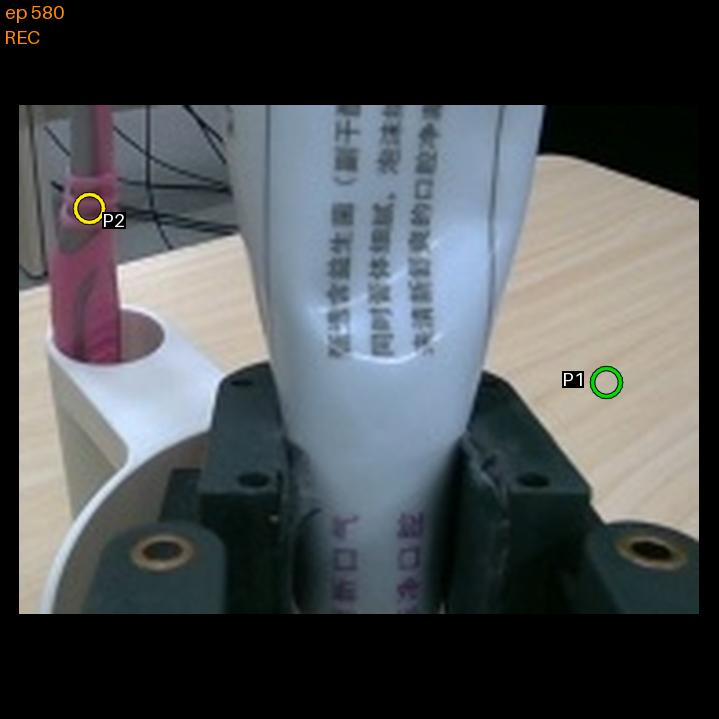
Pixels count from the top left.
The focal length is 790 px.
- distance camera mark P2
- Close to 120 mm.
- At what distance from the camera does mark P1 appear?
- 337 mm or so.
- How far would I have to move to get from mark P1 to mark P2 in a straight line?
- My estimate is 263 mm.
